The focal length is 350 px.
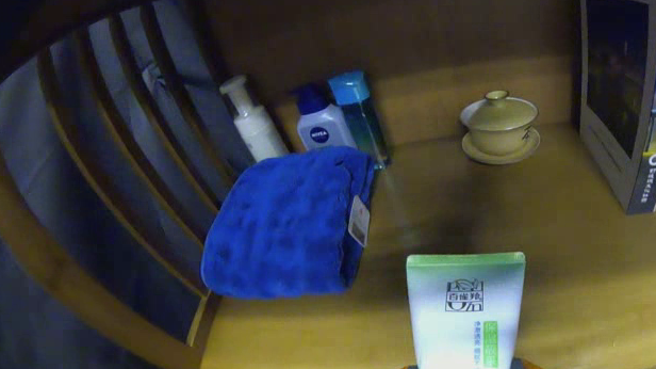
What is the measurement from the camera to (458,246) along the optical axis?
330mm

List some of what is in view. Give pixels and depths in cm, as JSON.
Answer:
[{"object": "saucer", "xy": [499, 155], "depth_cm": 39.8}, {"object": "wooden countertop", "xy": [604, 283], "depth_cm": 22.0}, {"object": "folded blue towel", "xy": [292, 224], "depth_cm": 36.9}]

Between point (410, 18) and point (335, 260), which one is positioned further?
point (410, 18)

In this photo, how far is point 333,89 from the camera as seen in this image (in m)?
0.435

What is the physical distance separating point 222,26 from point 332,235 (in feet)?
1.304

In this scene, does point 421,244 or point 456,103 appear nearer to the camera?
point 421,244

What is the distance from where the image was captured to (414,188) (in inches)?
17.23

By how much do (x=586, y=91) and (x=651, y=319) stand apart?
1.074ft

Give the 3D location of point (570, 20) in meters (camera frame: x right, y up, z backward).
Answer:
(0.282, 0.269, -0.335)

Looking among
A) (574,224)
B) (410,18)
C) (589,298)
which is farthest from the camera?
(410,18)

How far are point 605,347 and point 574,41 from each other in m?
0.435

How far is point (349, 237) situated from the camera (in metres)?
0.349

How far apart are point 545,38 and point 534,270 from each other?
0.350 metres

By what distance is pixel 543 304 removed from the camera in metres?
0.235

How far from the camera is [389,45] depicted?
43.8 centimetres

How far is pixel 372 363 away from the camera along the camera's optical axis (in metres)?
0.265

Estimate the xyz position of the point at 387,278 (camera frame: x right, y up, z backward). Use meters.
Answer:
(0.057, -0.108, -0.336)

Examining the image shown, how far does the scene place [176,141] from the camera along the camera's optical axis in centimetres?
39.8
